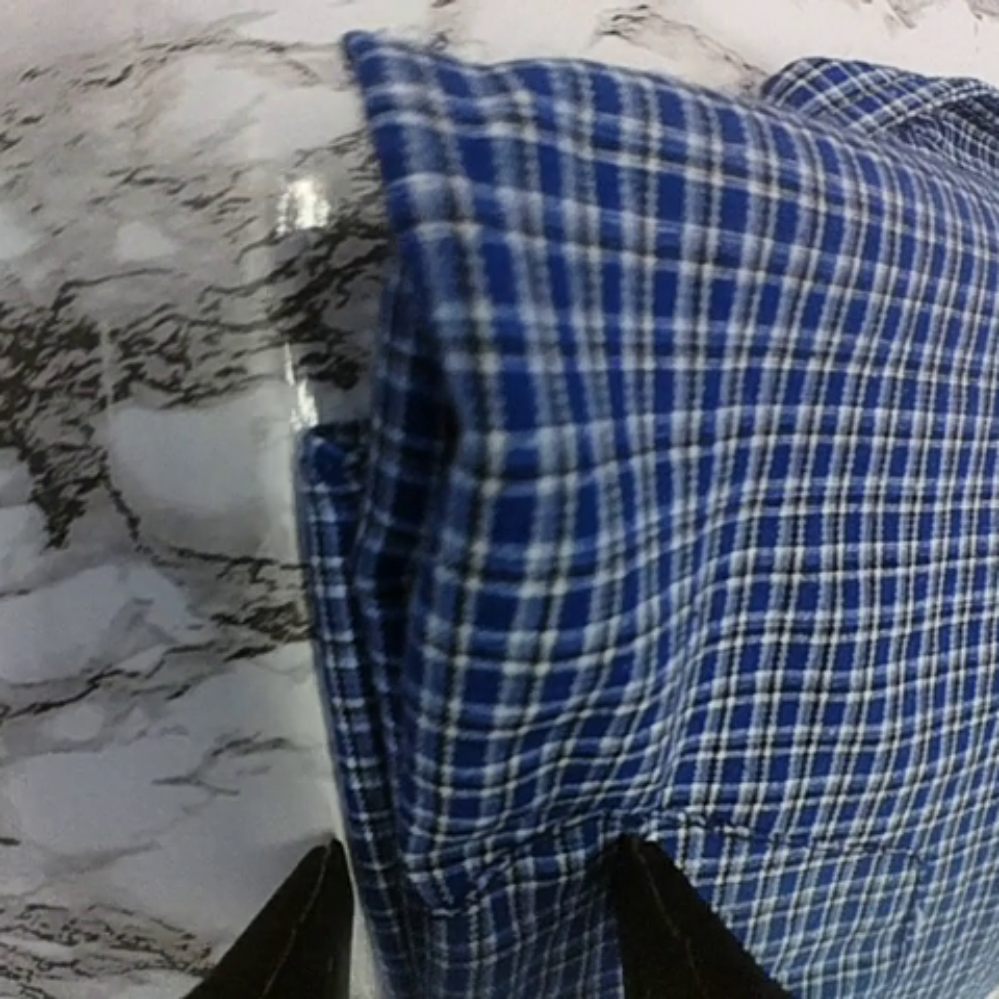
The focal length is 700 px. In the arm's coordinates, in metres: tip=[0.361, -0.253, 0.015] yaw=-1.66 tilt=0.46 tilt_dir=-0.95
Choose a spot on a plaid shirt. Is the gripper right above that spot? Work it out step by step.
Plaid shirt: pixel (721, 525)
Spot straight below the gripper: (484, 878)
Gap right in the picture ≈ 0.034 m
Gap up in the picture ≈ 0.050 m
Picture right, in the arm's axes = (cos(yaw), sin(yaw)) = (cos(-1.66), sin(-1.66)) = (-0.089, -0.996)
Picture up, in the arm's axes = (-sin(yaw), cos(yaw)) = (0.996, -0.089)
Move = gap right * picture right + gap up * picture up = 0.034 * (-0.089, -0.996) + 0.050 * (0.996, -0.089) = (0.047, -0.038) m
Target = tip + move = (0.361, -0.253) + (0.047, -0.038) = (0.408, -0.291) m
Length of the move = sqrt(0.047^2 + (-0.038)^2) = 0.060 m
Lined up (within 0.02 m)? 0.060 >= 0.02, so no
